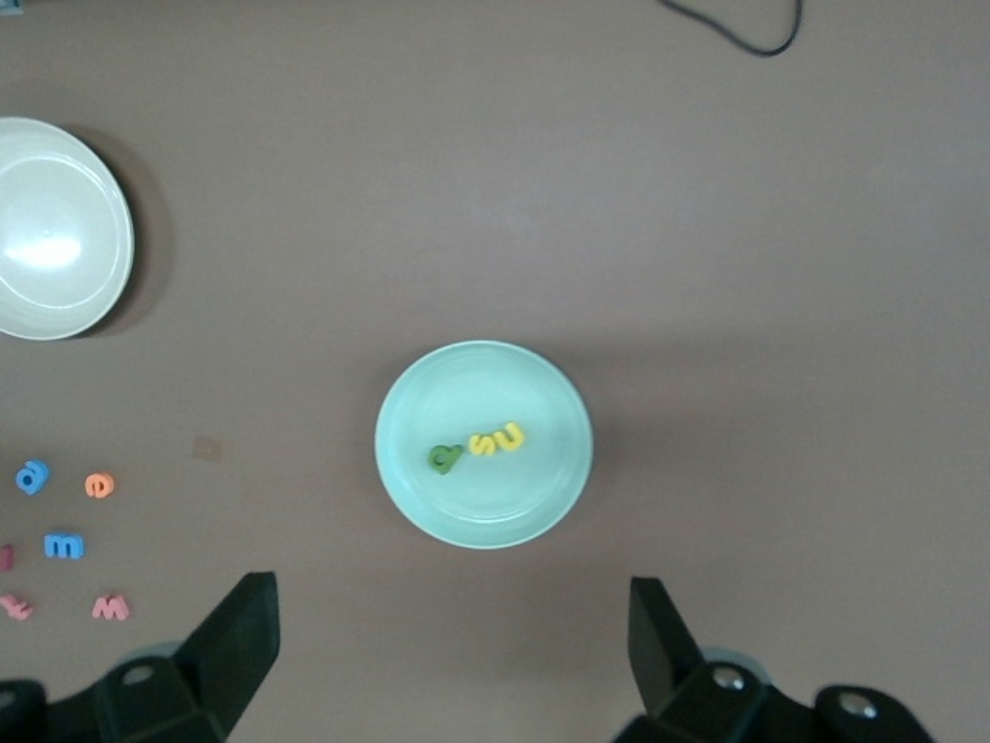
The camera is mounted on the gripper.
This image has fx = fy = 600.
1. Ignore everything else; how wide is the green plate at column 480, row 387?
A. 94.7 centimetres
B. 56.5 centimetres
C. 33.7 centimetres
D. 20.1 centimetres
D
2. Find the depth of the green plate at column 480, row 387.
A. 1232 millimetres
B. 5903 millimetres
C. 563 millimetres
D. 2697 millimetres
C
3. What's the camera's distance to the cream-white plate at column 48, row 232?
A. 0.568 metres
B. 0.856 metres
A
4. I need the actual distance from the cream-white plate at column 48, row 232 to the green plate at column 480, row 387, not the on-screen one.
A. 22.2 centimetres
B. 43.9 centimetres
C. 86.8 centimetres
B
